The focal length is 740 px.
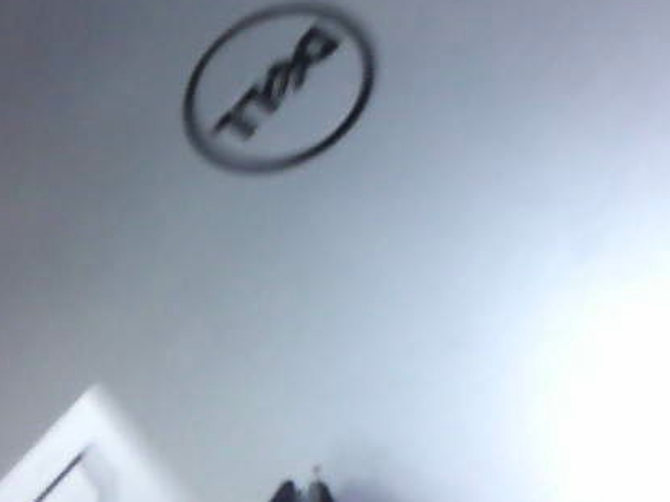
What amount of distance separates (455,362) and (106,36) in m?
0.111

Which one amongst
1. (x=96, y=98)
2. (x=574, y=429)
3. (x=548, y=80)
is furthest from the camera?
(x=96, y=98)

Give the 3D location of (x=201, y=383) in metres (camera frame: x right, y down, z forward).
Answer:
(-0.023, 0.023, 0.129)

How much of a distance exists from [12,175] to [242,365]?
7.1cm

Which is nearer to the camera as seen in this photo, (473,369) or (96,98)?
(473,369)

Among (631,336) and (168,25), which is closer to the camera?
(631,336)

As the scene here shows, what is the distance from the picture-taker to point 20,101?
169 millimetres

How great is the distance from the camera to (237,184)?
0.144m

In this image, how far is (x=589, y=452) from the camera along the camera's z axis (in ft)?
0.360

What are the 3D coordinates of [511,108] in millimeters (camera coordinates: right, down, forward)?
(32, -26, 133)

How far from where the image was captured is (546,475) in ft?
0.362

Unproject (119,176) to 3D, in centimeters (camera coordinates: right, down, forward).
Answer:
(-4.4, -1.5, 15.3)

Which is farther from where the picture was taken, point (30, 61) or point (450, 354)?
point (30, 61)

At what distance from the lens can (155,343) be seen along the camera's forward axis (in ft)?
0.441

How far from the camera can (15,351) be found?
0.142 metres

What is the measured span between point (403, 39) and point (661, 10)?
0.160 feet

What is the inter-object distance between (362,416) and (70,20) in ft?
0.393

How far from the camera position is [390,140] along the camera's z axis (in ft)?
0.452

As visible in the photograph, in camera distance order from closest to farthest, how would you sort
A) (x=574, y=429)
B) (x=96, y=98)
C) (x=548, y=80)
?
(x=574, y=429)
(x=548, y=80)
(x=96, y=98)

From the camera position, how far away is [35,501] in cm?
12.9

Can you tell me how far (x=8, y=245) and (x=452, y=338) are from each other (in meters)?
0.092

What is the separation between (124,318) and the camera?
138mm

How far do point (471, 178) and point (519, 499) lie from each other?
53 mm
